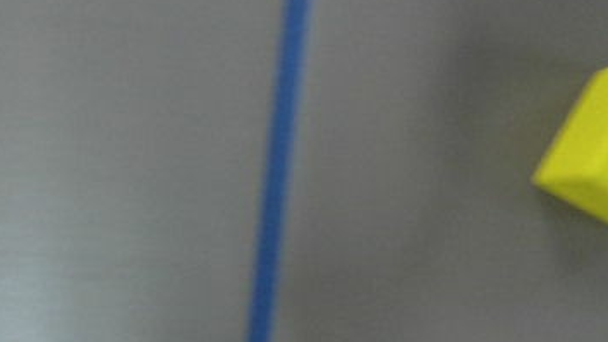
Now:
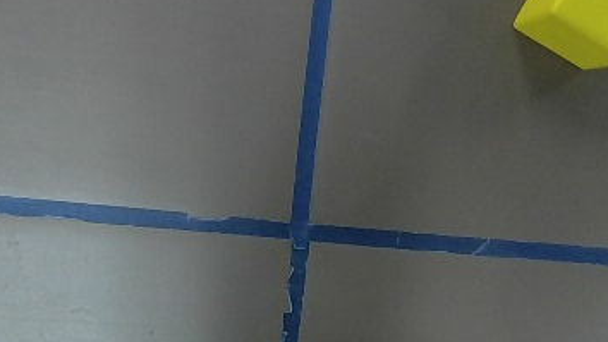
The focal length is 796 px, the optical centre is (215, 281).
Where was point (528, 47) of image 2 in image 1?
[555, 207]
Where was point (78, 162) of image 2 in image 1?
out of view
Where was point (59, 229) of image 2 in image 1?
out of view
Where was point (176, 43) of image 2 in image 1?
[74, 218]
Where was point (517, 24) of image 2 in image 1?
[541, 181]
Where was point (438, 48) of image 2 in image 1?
[430, 213]
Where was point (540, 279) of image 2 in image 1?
out of view
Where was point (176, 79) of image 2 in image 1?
[76, 265]
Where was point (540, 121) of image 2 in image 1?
[574, 304]
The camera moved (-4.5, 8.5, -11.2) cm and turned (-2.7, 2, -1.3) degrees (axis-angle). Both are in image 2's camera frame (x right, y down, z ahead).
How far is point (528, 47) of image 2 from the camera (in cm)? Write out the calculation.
In image 1: (555, 207)
Lens distortion: small
Without the rotation = (555, 207) rotated by (2.7, -2, 1.3) degrees = (526, 178)
Parallax in y = 178 − 47 = 131 px
Pixels from centre = 178 − 281 = -103 px
Depth = (focal length × move down − pixels from centre × move ahead) ÷ parallax = (796 × 8.5 − (-103) × (-11.2)) ÷ 131 = (6766 − 1153.6) ÷ 131 = 5612.4 ÷ 131 = 42.8 cm
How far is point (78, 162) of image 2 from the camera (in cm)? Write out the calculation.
In image 1: out of view, so can't triangulate
Depth by eye ≈ 43.3 cm
